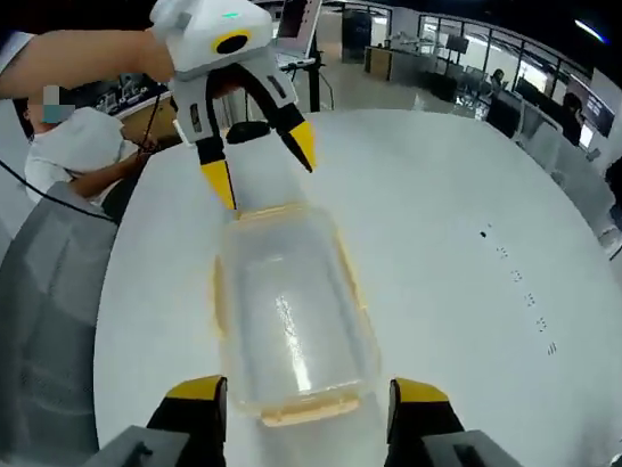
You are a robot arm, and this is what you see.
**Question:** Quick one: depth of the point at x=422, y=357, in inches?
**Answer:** 7.9 inches.

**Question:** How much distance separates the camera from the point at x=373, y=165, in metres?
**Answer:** 0.416 metres.

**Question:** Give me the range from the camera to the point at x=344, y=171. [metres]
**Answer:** 0.403 metres.

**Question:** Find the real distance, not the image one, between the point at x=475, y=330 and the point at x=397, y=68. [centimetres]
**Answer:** 481.7 centimetres.

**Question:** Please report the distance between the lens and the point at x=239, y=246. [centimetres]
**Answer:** 30.0 centimetres.

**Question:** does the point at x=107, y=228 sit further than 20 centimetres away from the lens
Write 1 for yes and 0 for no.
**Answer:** 1

